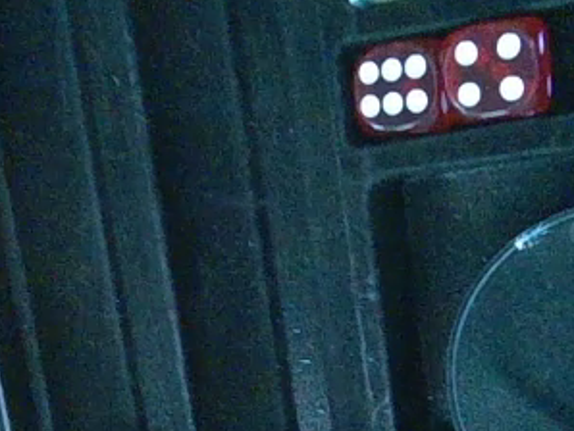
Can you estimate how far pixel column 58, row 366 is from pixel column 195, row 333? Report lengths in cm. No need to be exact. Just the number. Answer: 4
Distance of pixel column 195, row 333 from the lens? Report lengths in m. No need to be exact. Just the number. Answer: 0.17
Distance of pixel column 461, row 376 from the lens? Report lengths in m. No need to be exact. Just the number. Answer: 0.14
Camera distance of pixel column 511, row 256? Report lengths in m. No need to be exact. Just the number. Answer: 0.14
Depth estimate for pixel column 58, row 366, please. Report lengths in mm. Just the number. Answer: 189
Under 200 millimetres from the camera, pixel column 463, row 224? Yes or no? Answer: yes
